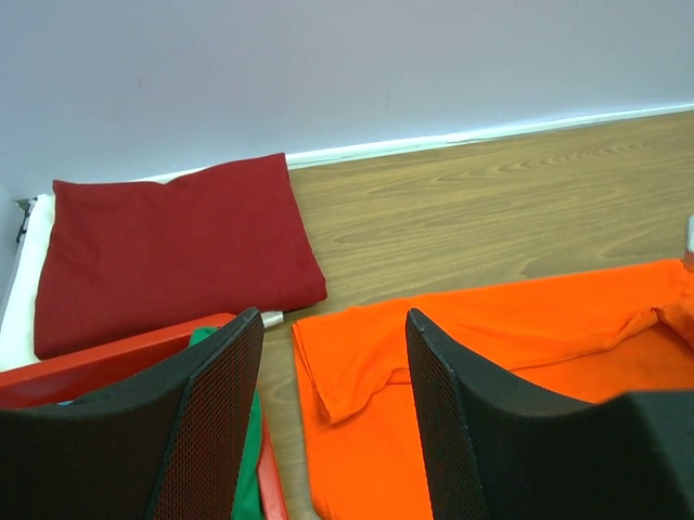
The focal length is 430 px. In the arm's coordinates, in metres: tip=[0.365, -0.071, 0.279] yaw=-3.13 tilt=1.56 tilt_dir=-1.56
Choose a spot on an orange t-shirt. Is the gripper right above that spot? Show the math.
Orange t-shirt: pixel (593, 336)
Spot straight below the gripper: (339, 485)
Gap right in the image ≈ 0.257 m
Gap up in the image ≈ 0.136 m
Image right, in the arm's axes = (cos(yaw), sin(yaw)) = (cos(-3.13), sin(-3.13)) = (-1.000, -0.012)
Image up, in the arm's axes = (-sin(yaw), cos(yaw)) = (0.012, -1.000)
Move = gap right × image right + gap up × image up = 0.257 × (-1.000, -0.012) + 0.136 × (0.012, -1.000) = (-0.255, -0.139) m
Target = tip + move = (0.365, -0.071) + (-0.255, -0.139) = (0.110, -0.210) m
Distance to move = √((-0.255)² + (-0.139)²) = 0.290 m
Lined up (within 0.02 m)? 0.290 ≥ 0.02, so no
